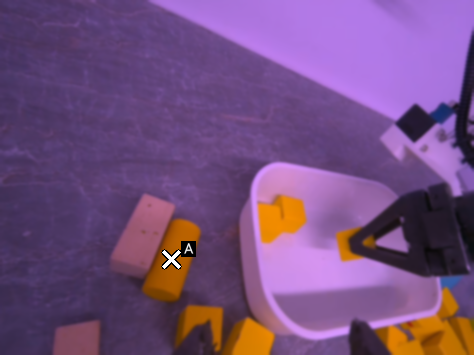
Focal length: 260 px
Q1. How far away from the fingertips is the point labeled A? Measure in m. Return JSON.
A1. {"answer_m": 0.148}

